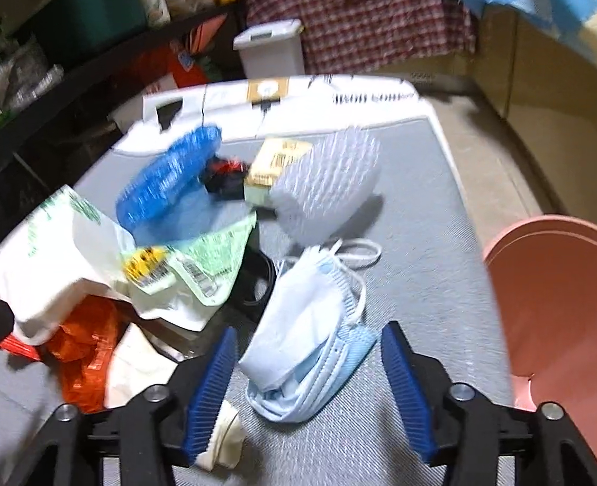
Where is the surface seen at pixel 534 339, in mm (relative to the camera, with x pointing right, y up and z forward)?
(320, -129, 342)

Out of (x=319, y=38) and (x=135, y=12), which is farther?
(x=319, y=38)

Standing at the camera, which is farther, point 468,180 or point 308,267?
point 468,180

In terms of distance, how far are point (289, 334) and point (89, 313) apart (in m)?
0.114

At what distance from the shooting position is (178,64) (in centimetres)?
73.9

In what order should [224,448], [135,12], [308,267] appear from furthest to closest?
[135,12] → [308,267] → [224,448]

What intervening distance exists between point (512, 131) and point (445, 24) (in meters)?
0.441

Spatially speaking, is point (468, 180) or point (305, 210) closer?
point (305, 210)

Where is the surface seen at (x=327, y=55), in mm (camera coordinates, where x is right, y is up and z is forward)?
(99, 673, 1027)

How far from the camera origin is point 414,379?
0.265ft

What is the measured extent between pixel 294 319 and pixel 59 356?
0.443 feet

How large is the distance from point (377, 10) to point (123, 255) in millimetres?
1122

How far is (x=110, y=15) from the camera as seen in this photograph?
42.1 cm

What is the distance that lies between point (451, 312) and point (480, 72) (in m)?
1.065

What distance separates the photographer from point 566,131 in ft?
1.459

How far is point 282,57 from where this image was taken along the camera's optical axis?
88.0cm

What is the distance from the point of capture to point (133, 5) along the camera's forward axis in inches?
18.87

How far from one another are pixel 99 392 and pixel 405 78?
1315 mm

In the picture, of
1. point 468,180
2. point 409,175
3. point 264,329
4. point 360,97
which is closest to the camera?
point 264,329

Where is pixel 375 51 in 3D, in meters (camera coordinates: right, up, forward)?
(0.269, 0.684, 0.991)

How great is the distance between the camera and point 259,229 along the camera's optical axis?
257mm

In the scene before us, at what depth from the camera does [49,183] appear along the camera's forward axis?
0.478 metres

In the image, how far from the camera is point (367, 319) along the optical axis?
18.4 cm
